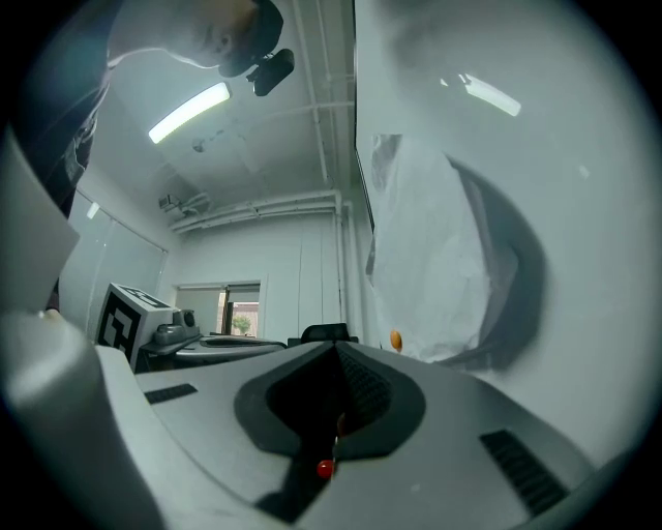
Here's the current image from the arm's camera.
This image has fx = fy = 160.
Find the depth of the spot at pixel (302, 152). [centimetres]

Close to 213.0 centimetres.

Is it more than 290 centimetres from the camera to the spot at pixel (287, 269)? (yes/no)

No.

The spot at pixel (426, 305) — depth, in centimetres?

11.6 centimetres from the camera.

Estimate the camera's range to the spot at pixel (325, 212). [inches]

Close to 94.7 inches.

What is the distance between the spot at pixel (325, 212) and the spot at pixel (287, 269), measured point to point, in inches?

I'd say 42.1 inches.

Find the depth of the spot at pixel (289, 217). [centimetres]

I'd estimate 244.7 centimetres.

